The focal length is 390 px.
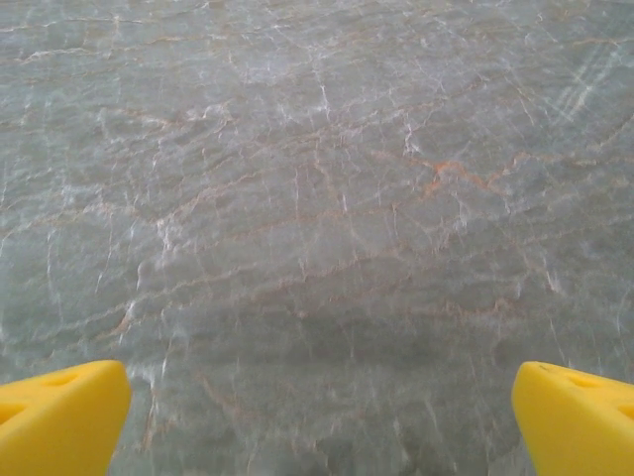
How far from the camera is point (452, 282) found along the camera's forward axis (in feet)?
0.589

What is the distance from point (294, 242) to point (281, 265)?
1.4 cm

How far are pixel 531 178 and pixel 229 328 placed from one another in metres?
0.178

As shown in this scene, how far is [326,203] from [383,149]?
51 millimetres

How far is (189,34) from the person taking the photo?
0.281 metres

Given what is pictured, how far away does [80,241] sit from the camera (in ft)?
0.619

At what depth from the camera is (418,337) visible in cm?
16.5

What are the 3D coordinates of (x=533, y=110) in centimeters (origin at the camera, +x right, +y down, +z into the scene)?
(13.4, -7.8, 24.3)

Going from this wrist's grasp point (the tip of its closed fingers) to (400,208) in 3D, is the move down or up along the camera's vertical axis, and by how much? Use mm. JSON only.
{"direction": "up", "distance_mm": 49}

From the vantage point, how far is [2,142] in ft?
0.730

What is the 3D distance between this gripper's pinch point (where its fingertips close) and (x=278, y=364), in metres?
0.070

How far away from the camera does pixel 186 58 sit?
26.6cm

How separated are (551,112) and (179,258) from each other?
0.237 m

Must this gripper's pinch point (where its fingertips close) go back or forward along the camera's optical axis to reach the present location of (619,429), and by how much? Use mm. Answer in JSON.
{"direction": "back", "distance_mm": 31}

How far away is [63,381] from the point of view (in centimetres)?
8.0

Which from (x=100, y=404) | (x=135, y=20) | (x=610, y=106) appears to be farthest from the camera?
(x=135, y=20)

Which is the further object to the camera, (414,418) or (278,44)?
(278,44)

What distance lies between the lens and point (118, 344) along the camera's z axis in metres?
0.162

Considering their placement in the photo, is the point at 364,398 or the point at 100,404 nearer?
the point at 100,404

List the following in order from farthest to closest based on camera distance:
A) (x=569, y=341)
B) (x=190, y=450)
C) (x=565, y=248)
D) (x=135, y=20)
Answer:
(x=135, y=20) → (x=565, y=248) → (x=569, y=341) → (x=190, y=450)

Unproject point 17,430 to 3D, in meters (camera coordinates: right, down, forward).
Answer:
(-0.049, 0.032, 0.062)

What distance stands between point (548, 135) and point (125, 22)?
30.7 centimetres

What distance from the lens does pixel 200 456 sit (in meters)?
0.141

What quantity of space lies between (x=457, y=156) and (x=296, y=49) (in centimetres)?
13.9

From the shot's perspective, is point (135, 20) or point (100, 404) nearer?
point (100, 404)

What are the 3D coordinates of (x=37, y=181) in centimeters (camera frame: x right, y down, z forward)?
(-15.4, -2.9, 20.8)

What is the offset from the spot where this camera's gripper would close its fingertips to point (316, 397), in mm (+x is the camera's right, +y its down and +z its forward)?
(-2, 29, 59)
